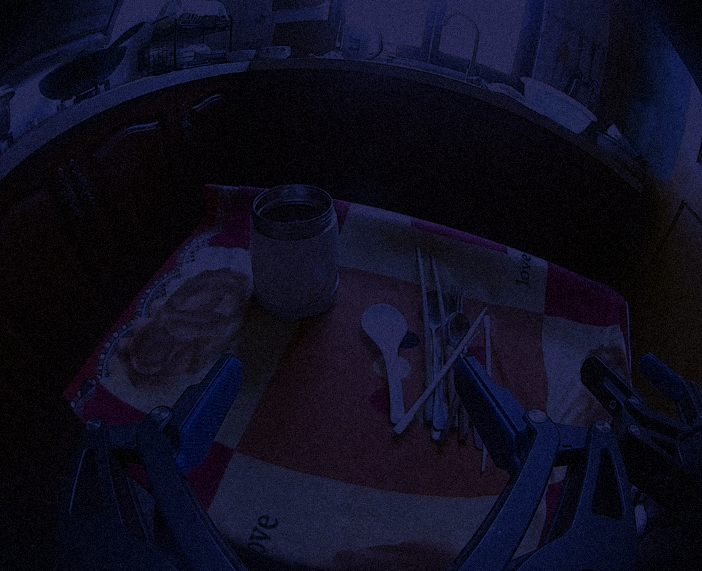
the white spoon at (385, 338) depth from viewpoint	30.1 centimeters
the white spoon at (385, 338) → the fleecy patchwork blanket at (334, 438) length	12.5 centimeters
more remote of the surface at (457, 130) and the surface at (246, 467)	the surface at (457, 130)
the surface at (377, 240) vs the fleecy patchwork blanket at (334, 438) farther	the surface at (377, 240)
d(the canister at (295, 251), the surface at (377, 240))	16.8 centimeters
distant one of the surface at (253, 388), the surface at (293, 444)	the surface at (253, 388)
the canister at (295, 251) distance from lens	24.9 centimeters
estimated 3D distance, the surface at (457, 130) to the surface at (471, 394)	97.9 centimeters
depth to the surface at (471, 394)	9.4 centimeters
